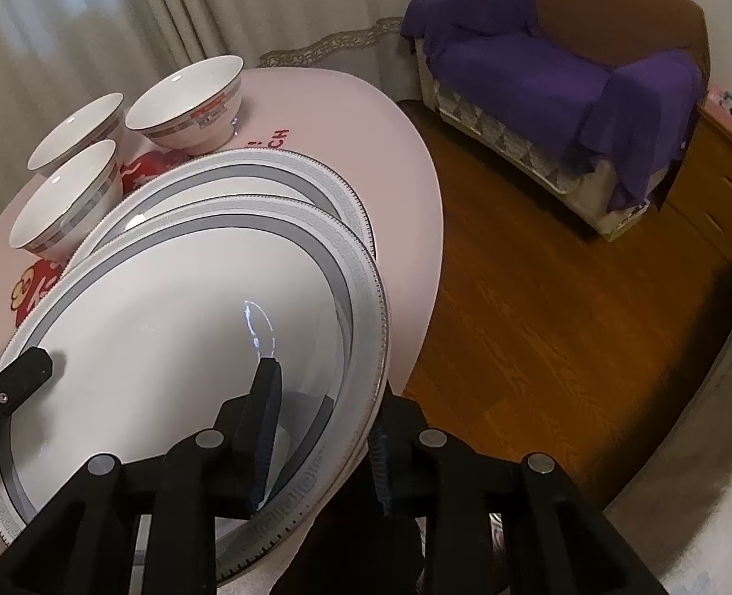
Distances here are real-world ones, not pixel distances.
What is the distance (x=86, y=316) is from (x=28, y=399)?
60 mm

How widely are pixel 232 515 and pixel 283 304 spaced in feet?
0.308

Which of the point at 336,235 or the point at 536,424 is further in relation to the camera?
the point at 536,424

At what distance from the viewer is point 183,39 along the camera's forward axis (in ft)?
2.417

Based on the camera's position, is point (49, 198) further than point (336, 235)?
Yes

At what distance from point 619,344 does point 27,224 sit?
1177 millimetres

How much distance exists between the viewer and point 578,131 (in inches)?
29.60

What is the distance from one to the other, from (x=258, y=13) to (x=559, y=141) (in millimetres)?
975

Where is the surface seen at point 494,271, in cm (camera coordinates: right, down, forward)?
(37.2, -7.1, 99.9)

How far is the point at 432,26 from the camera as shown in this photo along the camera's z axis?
96.8 cm

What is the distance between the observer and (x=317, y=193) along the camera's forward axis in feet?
0.578

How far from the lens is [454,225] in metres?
1.098

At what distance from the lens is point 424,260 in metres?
0.186

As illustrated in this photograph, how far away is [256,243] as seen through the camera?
0.153 metres

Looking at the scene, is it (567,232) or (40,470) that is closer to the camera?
(40,470)

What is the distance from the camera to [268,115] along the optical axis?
0.296 metres

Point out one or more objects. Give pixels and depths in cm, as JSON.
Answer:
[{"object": "sofa", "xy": [555, 65], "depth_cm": 90.0}, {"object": "wooden floor", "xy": [549, 301], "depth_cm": 92.4}]

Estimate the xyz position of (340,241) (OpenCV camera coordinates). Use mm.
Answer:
(-9, -20, 129)
